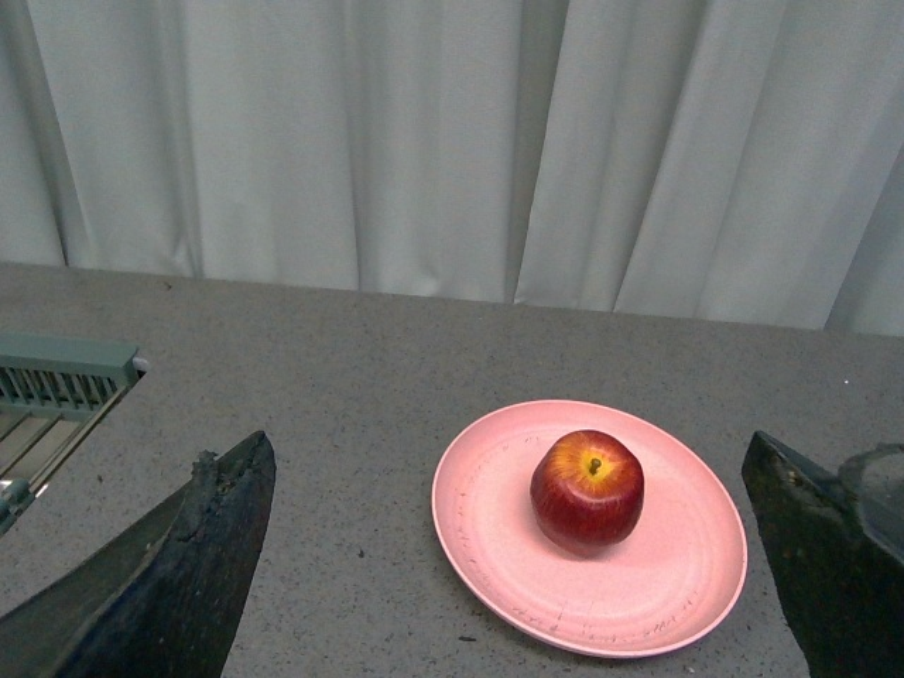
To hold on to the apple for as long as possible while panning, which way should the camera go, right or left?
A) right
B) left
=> A
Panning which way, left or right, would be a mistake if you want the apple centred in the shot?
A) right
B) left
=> B
